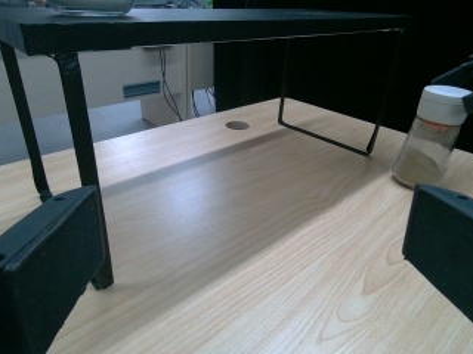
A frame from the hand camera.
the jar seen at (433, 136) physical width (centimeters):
7.1
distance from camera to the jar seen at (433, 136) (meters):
0.523
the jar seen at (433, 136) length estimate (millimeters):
173
